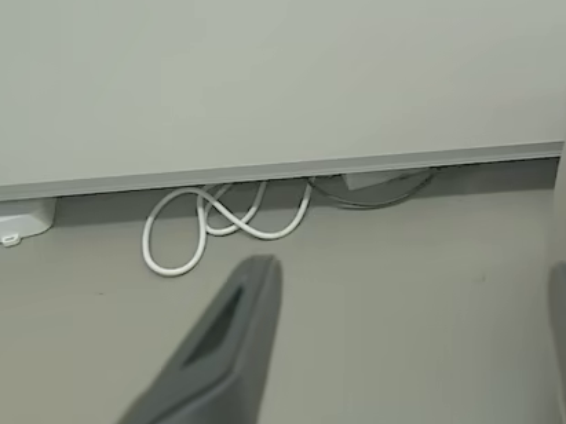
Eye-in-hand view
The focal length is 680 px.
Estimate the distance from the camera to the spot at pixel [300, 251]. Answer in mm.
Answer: 779
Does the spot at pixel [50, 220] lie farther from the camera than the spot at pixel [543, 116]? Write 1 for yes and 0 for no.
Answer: 1
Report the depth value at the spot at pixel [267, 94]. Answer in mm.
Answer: 733
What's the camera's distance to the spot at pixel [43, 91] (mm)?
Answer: 767
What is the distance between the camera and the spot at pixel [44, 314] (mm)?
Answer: 784
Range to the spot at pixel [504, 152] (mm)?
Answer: 738
